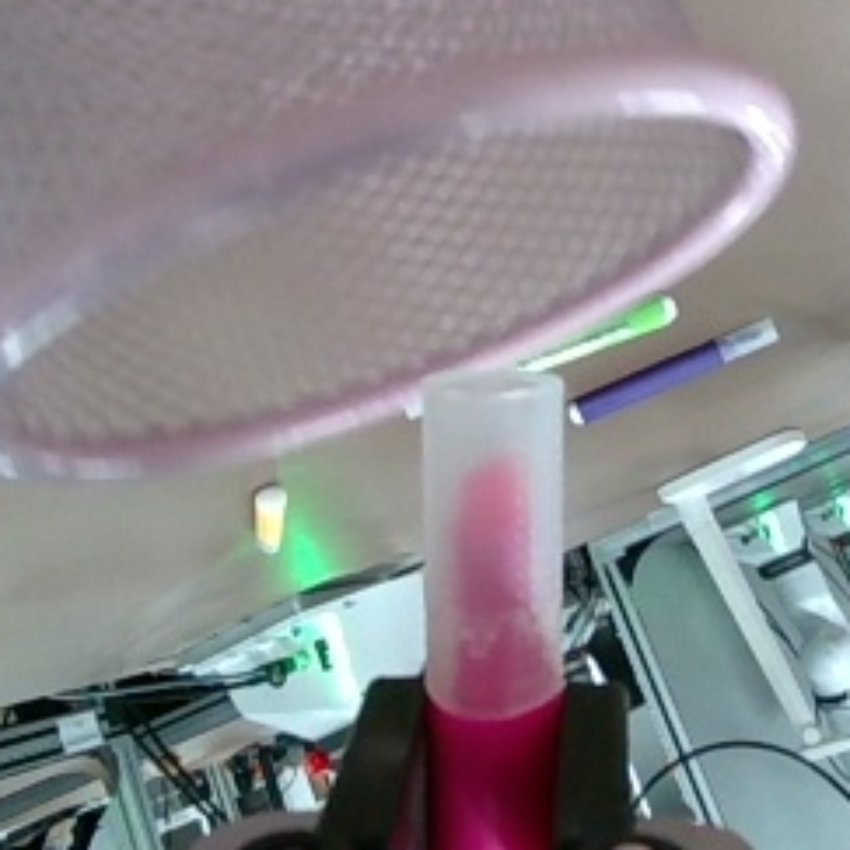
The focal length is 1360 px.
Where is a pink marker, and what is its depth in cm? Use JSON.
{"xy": [491, 421], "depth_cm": 13.7}
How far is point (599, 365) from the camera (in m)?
0.774
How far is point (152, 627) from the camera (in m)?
1.029
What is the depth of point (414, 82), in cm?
10.7
